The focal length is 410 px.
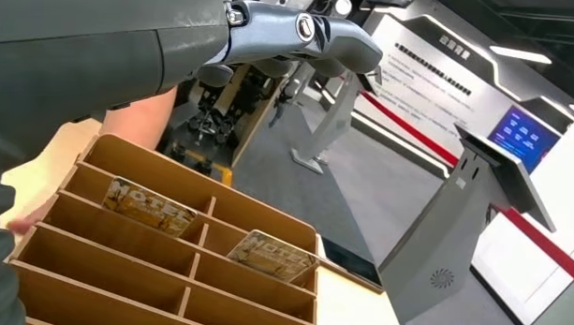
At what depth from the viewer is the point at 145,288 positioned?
0.25 meters

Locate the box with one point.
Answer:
(115,295)

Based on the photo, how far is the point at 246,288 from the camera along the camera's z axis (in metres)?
0.30

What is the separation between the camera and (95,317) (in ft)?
0.75

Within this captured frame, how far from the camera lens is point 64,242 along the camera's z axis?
0.765 feet

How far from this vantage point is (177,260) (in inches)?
10.89

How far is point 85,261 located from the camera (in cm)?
24.1

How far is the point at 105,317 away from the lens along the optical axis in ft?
0.75
